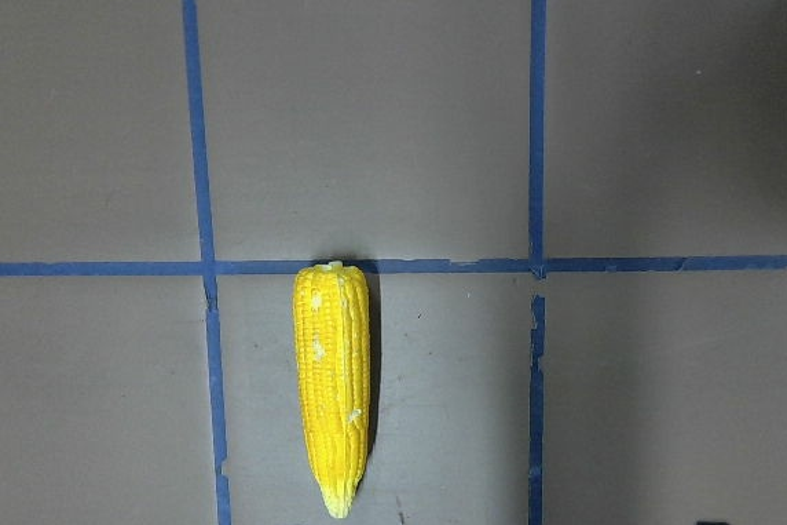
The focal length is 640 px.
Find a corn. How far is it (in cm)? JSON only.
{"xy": [332, 325], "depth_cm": 42.2}
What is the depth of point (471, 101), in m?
0.442
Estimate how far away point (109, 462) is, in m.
0.492
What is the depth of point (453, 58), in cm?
43.7
